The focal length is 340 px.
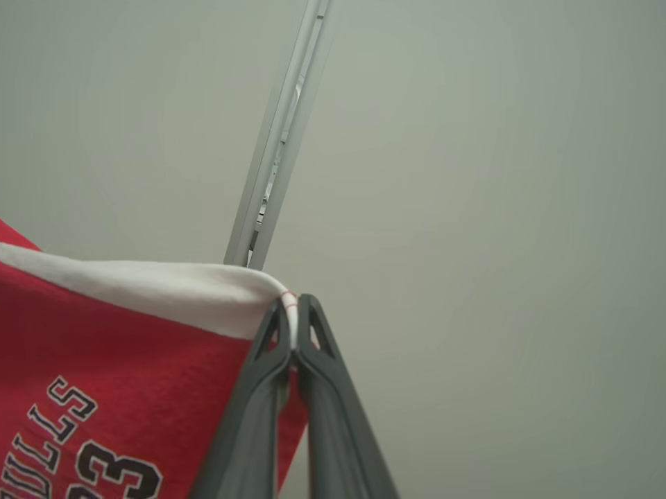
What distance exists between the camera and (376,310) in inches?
23.38

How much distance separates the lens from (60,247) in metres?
0.700

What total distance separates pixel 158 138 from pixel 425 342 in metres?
0.645

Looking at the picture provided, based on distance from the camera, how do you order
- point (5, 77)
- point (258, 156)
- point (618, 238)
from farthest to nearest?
point (5, 77)
point (258, 156)
point (618, 238)

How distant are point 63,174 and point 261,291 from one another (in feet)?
2.782

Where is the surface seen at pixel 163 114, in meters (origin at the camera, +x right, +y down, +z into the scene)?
(-0.346, -0.278, 0.679)

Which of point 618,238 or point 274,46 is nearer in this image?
point 618,238

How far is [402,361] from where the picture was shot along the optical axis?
580mm

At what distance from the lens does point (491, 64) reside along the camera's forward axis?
22.29 inches

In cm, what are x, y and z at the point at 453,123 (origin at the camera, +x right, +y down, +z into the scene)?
(18.6, -19.8, 57.8)

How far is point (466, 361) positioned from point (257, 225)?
42.9 cm

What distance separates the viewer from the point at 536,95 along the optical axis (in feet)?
1.813

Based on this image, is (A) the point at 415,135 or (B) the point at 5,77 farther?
(B) the point at 5,77

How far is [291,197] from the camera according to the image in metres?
0.629

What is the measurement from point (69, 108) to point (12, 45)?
27.4 centimetres

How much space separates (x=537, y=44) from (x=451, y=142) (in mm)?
179

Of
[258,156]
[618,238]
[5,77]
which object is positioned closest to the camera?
[618,238]

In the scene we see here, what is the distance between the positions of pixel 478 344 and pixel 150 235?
64.2 cm

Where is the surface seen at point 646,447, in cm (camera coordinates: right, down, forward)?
(45.7, 28.8, 50.8)

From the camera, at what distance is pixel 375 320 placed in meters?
0.593

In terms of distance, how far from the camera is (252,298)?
128 millimetres

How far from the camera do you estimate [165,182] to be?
2.197ft
